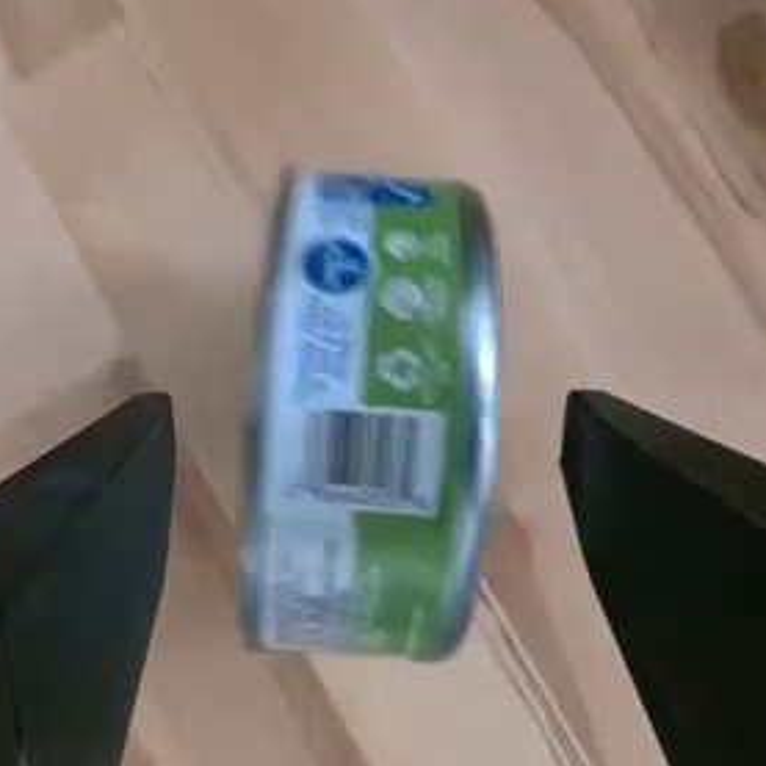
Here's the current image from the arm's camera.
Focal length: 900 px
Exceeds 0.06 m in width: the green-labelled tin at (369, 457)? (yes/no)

No.

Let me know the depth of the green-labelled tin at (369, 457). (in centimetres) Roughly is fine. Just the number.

12

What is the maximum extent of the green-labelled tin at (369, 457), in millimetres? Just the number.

70

